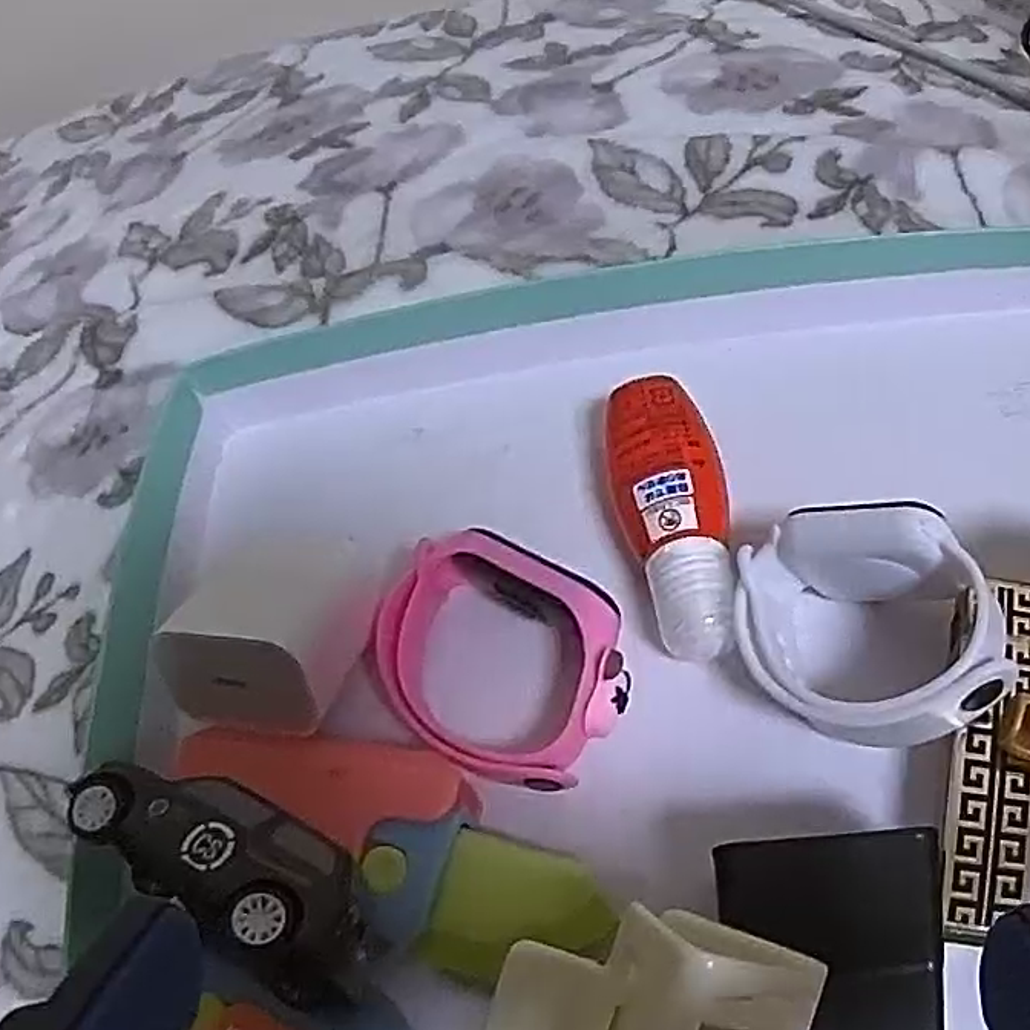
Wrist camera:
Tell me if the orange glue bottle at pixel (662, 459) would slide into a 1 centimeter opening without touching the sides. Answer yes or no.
no

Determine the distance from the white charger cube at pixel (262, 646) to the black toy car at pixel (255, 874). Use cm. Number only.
5.3

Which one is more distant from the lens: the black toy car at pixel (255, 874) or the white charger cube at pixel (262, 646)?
white charger cube

